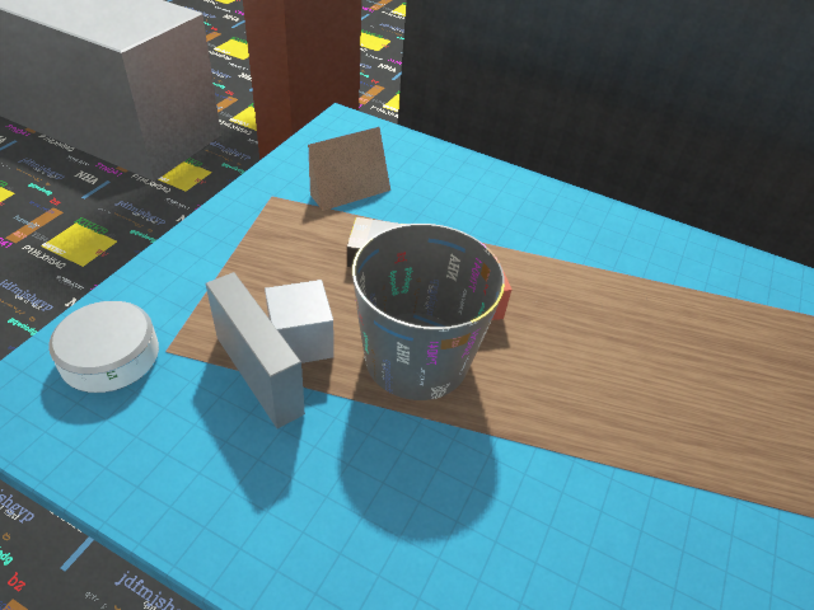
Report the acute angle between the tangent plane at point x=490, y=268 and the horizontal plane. Around 85°
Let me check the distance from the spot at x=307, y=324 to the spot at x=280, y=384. Around 72 millimeters
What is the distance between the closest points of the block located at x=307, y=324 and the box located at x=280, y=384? Around 4 millimeters
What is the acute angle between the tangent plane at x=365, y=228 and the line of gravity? Around 90°
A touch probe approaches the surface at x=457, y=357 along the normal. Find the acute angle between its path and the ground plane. Around 7°
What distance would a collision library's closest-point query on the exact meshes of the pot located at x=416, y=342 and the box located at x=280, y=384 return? Around 62 millimeters
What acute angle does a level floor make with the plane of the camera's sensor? Around 44°
